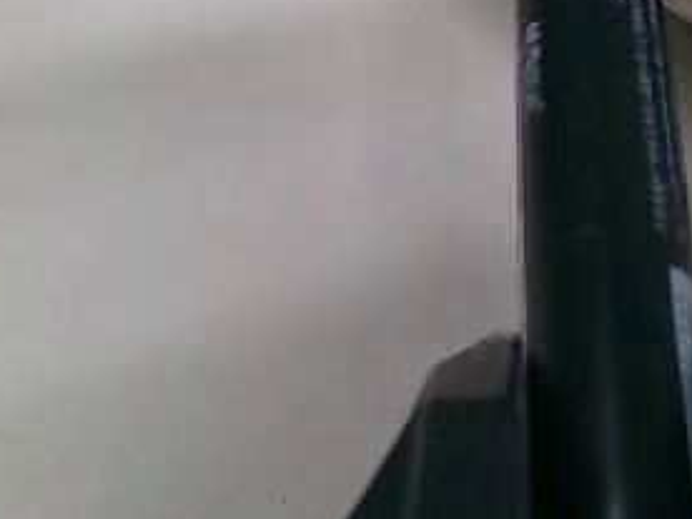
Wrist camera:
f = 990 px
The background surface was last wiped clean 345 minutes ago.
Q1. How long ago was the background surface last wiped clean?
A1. 345 minutes ago

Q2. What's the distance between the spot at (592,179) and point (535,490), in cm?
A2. 3.3

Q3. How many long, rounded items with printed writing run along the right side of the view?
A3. Just one

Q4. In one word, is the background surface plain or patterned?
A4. Plain

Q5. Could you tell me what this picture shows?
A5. It is a blurry close-up of a long, black, rounded object with light printed writing on the right, a dark angular piece beside it at the bottom, and a plain off-white surface behind.

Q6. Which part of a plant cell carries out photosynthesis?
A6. The chloroplast

